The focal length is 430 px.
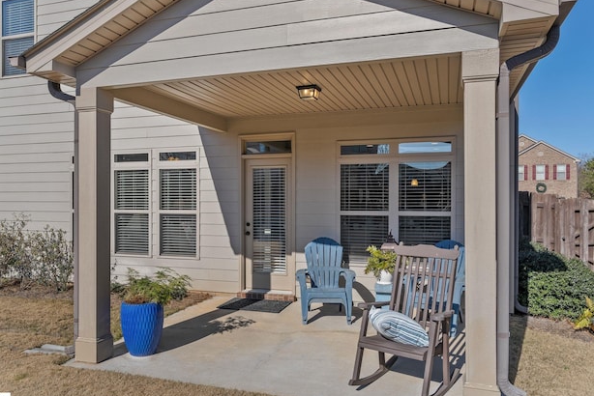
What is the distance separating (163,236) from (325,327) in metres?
3.13

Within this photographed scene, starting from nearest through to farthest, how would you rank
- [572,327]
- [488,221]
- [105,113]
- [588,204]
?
[488,221] → [105,113] → [572,327] → [588,204]

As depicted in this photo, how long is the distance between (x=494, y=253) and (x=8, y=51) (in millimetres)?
8082

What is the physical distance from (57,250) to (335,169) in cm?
446

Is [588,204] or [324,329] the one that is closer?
[324,329]

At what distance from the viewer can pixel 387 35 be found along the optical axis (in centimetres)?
307

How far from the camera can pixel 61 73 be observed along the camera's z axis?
12.4 feet

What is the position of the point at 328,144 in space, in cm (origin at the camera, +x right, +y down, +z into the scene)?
(43, -74, 590)

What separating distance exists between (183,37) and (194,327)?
3047mm

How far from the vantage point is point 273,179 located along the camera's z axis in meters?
6.26

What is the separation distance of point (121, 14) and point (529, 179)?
29286 millimetres

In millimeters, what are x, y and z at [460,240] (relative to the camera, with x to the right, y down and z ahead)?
(2024, 531, 5347)

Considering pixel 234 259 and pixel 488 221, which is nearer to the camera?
pixel 488 221

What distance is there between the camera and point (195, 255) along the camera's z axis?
6.49m

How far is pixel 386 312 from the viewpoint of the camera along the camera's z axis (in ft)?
10.5

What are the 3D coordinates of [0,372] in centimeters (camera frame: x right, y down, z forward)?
(-241, 142, 348)

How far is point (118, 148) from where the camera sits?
681 centimetres

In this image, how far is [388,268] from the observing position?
504 cm

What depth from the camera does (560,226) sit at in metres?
6.31

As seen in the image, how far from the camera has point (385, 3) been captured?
121 inches

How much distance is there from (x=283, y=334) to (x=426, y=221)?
2.35m

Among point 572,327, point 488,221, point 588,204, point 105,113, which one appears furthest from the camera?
point 588,204

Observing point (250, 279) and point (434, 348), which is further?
point (250, 279)
